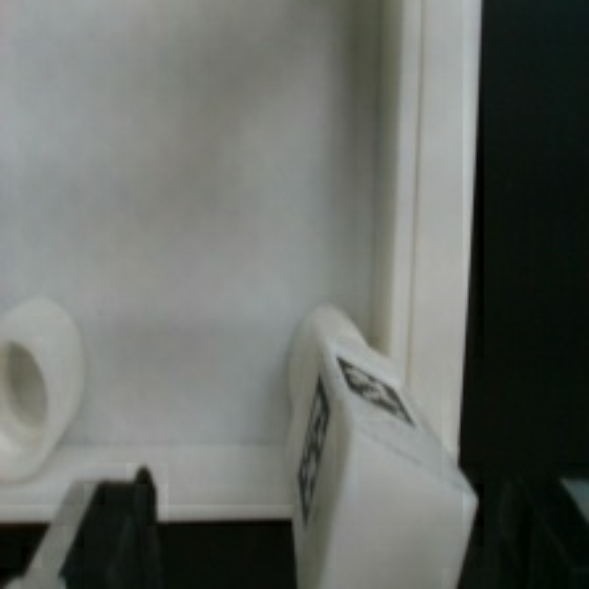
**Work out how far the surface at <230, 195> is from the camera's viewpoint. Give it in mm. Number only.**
167

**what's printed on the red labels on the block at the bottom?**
The labels aren't red; they're black and white, with a blocky marker-like pattern.

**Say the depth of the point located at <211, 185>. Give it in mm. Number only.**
165

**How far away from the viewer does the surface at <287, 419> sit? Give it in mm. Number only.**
179

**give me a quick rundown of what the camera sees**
A pale, flat panel with a raised white rim fills most of the view, with a white ring-shaped part at the left edge and a white angular piece carrying patterned labels in the lower part. The area beyond the rim is nearly black. Dark gripper parts show at the bottom corners.

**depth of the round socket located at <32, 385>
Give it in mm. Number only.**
161

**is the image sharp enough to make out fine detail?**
Not really, it's soft and grainy, so fine detail is smeared.

